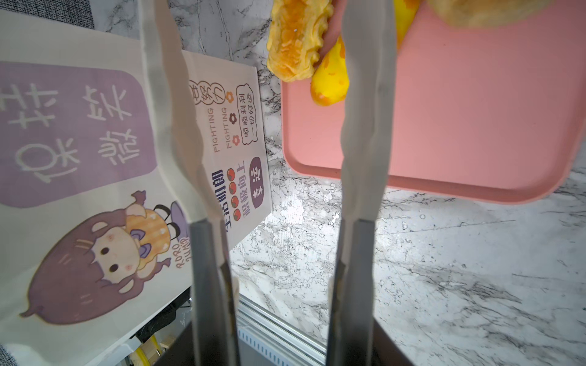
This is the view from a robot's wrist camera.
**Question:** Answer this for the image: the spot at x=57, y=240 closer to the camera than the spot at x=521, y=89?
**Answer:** Yes.

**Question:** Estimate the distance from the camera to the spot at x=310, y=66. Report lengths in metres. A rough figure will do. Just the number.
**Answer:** 0.23

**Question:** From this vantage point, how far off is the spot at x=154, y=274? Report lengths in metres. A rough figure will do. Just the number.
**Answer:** 0.18

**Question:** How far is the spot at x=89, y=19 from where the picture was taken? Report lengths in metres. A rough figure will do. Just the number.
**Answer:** 0.48

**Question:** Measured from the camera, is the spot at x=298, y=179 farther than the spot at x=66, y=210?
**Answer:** Yes.

